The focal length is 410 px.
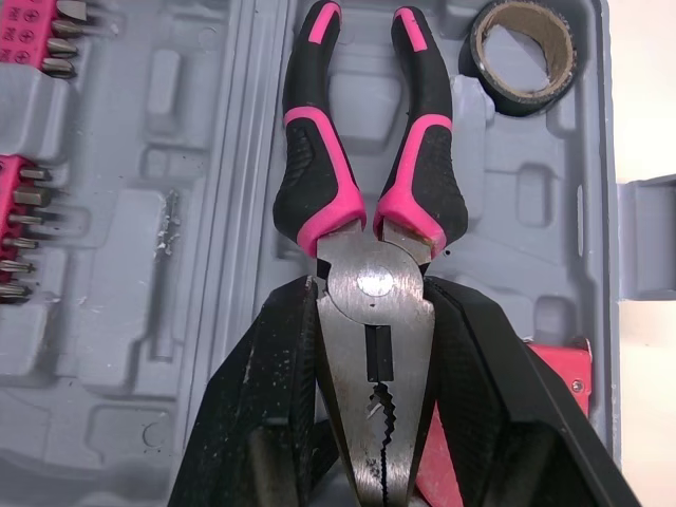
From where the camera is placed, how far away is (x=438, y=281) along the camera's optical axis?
92mm

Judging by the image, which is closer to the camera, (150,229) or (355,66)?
(150,229)

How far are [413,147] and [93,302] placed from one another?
104 millimetres

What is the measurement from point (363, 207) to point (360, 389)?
0.132ft

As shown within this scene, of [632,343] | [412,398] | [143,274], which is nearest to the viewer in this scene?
[412,398]

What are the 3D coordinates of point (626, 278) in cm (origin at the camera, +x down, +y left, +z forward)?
(0.6, -9.2, 13.0)

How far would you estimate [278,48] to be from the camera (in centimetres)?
13.9

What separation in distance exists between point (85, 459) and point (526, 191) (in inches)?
6.81

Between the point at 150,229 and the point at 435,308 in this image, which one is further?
the point at 150,229

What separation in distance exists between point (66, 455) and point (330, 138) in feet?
0.42

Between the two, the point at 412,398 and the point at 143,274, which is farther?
the point at 143,274

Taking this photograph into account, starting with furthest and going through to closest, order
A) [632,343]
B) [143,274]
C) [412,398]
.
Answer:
1. [632,343]
2. [143,274]
3. [412,398]

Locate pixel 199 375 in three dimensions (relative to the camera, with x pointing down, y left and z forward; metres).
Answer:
(0.034, 0.041, 0.121)

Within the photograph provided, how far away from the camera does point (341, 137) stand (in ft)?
0.48

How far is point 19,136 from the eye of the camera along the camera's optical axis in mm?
129

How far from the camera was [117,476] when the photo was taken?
0.418 feet

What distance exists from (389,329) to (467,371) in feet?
0.07

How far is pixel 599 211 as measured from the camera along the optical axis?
136 millimetres

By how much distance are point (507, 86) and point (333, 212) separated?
0.10 meters

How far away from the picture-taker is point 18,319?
122mm

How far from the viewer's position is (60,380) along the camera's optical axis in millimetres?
132

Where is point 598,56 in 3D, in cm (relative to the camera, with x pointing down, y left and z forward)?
(-7.1, -9.2, 14.4)

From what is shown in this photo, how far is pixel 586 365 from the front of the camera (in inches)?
4.99
